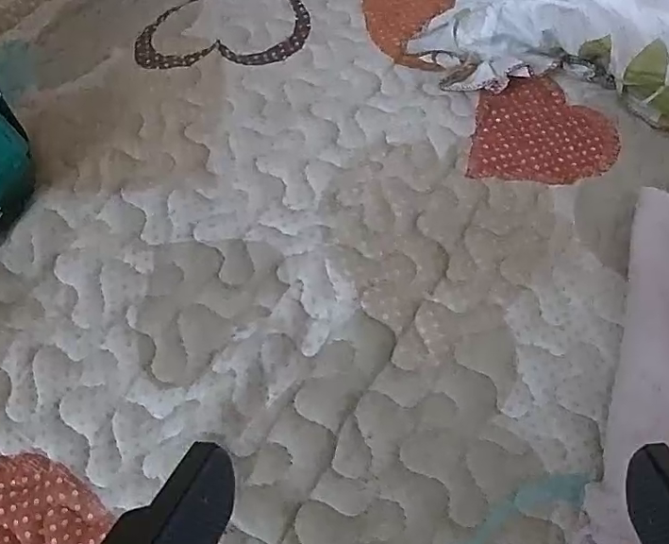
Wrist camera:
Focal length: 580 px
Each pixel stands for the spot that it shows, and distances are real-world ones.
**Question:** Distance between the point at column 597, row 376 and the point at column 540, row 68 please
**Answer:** about 17.7 centimetres

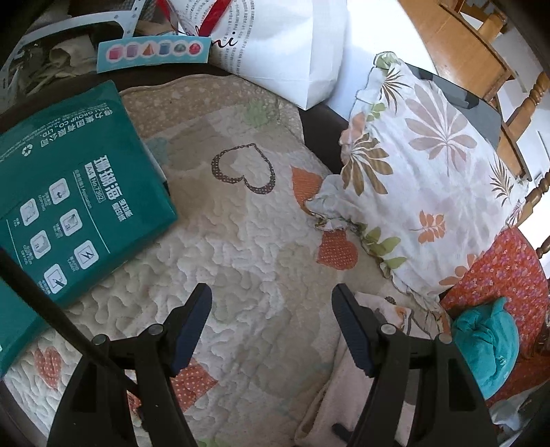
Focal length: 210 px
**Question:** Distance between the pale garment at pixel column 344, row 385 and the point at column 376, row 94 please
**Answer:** about 49.4 centimetres

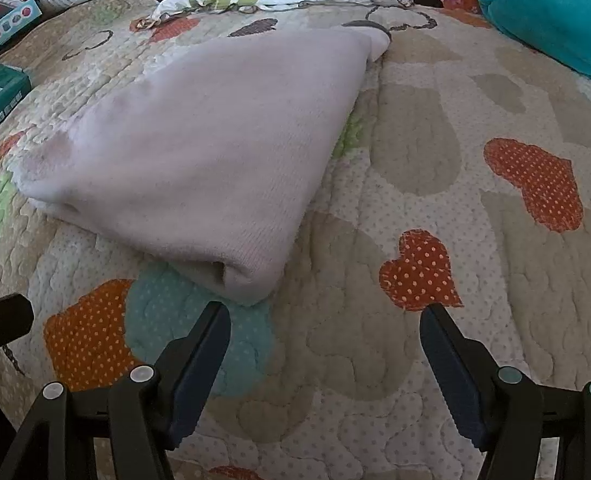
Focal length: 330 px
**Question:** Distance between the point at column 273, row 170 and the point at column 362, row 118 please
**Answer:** about 11.3 centimetres

